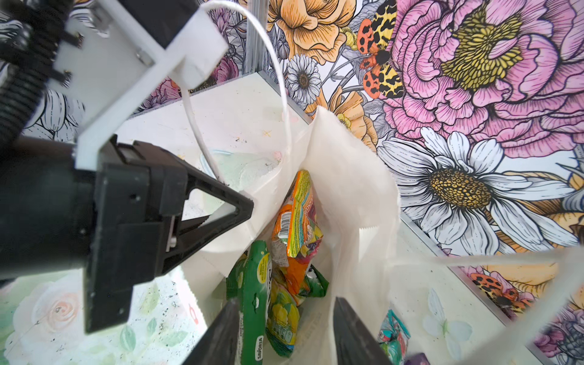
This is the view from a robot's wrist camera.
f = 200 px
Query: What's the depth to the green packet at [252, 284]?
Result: 22.8 cm or so.
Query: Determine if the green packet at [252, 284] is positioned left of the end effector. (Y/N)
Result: Y
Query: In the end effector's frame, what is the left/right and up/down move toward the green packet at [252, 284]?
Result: Aligning the claw with the green packet at [252, 284] in the gripper's own frame takes 3.5 cm to the left and 10.0 cm down.
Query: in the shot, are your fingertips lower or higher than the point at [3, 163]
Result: The fingertips are lower in the shot.
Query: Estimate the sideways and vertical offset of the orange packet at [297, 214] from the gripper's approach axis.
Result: The gripper should go 1.6 cm to the right and 5.3 cm down.
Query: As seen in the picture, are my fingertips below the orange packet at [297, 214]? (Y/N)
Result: Y.
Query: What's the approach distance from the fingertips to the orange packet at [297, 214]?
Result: The orange packet at [297, 214]: 16.0 cm.
